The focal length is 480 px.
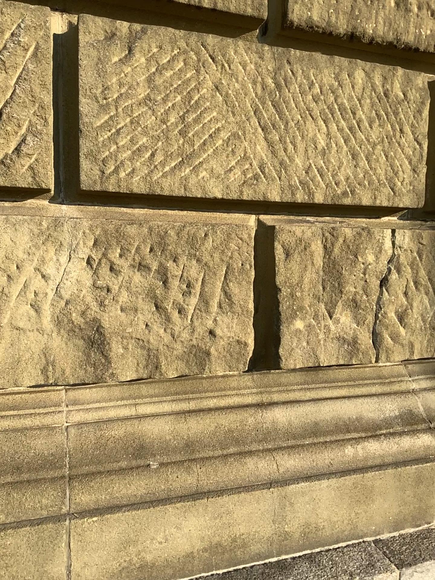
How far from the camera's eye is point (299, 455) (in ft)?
4.63

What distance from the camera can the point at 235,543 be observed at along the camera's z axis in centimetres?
134

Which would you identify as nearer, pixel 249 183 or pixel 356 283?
pixel 249 183

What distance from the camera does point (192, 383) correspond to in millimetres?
1470

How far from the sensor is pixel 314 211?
1.56 meters

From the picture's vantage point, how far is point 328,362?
59.6 inches

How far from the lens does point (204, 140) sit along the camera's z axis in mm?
1330

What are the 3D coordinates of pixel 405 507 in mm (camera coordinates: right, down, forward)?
(604, 716, 1538)

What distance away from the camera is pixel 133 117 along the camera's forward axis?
126 centimetres

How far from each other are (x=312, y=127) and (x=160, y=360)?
82cm

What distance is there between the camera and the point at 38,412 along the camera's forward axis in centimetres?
130

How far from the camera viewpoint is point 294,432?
1463 mm

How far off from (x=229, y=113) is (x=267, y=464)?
1.00 metres

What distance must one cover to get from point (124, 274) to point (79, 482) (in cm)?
54

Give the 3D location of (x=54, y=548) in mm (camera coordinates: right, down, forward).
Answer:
(-396, 646, 1175)

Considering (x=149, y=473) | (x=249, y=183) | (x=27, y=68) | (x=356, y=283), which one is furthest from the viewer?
(x=356, y=283)

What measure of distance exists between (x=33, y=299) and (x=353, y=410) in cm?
104

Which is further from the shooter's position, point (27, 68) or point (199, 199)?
point (199, 199)

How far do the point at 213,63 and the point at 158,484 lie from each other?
1.14 meters

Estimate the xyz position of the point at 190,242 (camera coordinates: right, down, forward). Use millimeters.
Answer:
(-74, -116, 1350)

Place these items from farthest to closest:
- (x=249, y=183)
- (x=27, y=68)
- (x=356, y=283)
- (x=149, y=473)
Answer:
(x=356, y=283), (x=249, y=183), (x=149, y=473), (x=27, y=68)

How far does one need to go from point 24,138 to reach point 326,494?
1.29 meters

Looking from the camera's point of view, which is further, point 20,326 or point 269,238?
point 269,238
